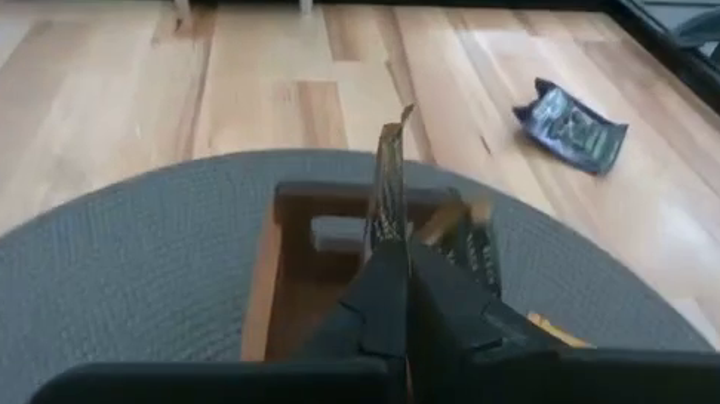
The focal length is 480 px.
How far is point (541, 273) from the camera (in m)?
0.240
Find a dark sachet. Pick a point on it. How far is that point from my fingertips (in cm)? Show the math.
Where the fingertips would meet: at (402, 263), depth ≈ 10.9 cm
Dark sachet: at (565, 126), depth ≈ 32.6 cm
Ahead = object depth - fingertip depth = 32.6 - 10.9 = 21.7 cm
Right of the fingertips ≈ 13.2 cm
Down from the fingertips ≈ -5.6 cm
Straight-line distance = √(ahead² + right² + down²) = √(21.7² + 13.2² + (-5.6)²) = 26.0 cm
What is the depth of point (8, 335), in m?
0.192
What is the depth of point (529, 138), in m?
0.325
